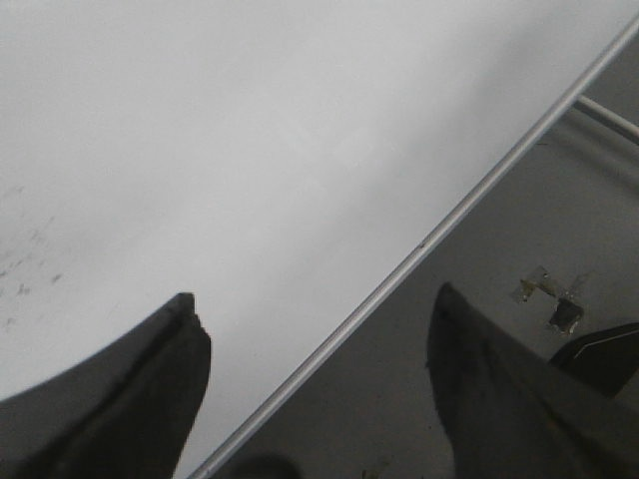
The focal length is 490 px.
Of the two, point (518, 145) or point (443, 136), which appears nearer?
point (443, 136)

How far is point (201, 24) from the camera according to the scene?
305mm

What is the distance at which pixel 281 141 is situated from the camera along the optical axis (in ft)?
1.176

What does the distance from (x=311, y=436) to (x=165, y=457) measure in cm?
111.7

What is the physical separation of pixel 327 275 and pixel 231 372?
0.372 feet

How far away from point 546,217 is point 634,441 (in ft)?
4.034

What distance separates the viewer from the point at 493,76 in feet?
1.428

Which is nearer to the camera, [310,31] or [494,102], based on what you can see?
[310,31]

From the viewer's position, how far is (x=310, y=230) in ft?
1.304

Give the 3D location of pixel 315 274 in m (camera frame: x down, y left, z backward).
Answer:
(0.049, 0.005, -0.415)

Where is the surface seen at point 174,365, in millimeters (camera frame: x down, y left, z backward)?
(28, 27, -92)

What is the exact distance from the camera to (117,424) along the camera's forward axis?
0.072 meters

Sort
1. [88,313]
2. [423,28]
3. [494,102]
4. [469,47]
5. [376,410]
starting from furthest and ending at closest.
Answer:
[376,410]
[494,102]
[469,47]
[423,28]
[88,313]

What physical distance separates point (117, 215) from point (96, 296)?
5.9 cm

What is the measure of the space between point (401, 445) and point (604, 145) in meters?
0.869

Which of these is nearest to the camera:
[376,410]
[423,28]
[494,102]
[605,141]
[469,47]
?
[423,28]

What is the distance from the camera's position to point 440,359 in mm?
109

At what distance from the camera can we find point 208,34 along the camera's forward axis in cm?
30.9

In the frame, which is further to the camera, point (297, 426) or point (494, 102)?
point (297, 426)

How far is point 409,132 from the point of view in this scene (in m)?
0.411

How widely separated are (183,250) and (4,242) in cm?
10.7

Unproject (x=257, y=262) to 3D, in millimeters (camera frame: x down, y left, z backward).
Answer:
(36, 50, -384)

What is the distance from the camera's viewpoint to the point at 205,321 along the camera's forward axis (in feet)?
1.245
